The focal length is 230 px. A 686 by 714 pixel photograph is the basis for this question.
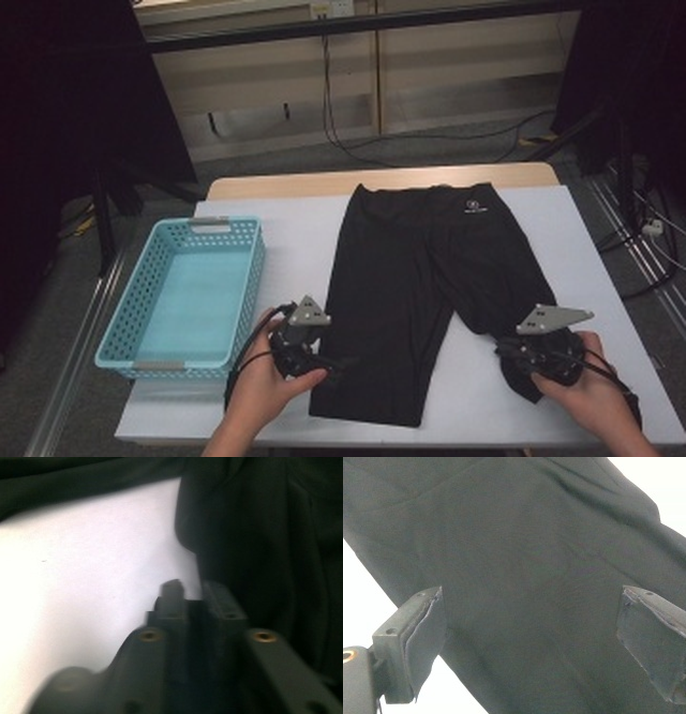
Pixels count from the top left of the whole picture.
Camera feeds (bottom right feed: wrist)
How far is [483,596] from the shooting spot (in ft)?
0.477

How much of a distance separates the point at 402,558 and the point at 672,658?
0.149 metres

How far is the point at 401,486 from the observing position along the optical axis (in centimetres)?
17.3

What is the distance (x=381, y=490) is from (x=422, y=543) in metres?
0.057

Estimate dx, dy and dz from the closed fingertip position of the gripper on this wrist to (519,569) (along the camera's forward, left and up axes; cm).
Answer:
(4.3, 0.3, 1.8)

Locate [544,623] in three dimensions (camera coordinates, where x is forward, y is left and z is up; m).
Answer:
(0.145, -0.018, -0.024)

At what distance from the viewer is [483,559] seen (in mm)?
156

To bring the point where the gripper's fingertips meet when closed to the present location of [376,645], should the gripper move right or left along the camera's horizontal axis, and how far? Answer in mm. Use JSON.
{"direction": "left", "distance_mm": 44}

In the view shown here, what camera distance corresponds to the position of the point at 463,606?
141mm

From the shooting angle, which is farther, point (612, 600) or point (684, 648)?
point (612, 600)

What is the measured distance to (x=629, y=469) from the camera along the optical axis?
220mm

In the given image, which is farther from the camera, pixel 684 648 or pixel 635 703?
pixel 635 703

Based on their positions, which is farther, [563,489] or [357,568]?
[563,489]

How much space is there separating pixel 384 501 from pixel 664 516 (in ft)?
0.733

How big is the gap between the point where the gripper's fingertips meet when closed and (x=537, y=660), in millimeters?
44

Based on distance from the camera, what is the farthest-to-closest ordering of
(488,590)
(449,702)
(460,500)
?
1. (460,500)
2. (488,590)
3. (449,702)

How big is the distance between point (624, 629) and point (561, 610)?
0.059m

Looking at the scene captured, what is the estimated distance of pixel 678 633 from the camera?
6.8cm

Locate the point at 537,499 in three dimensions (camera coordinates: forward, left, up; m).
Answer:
(0.184, -0.018, 0.068)

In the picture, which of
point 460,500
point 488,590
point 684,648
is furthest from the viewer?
point 460,500

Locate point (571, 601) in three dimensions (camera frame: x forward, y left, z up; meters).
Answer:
(0.153, -0.037, -0.010)

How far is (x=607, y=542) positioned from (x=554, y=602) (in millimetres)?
66

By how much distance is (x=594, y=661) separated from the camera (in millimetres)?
143

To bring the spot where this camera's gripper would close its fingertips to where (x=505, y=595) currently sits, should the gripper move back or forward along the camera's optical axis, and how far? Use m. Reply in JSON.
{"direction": "forward", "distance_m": 0.034}

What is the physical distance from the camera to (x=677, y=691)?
0.069 meters

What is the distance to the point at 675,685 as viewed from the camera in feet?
0.225

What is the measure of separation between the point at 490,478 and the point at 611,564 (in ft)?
0.380
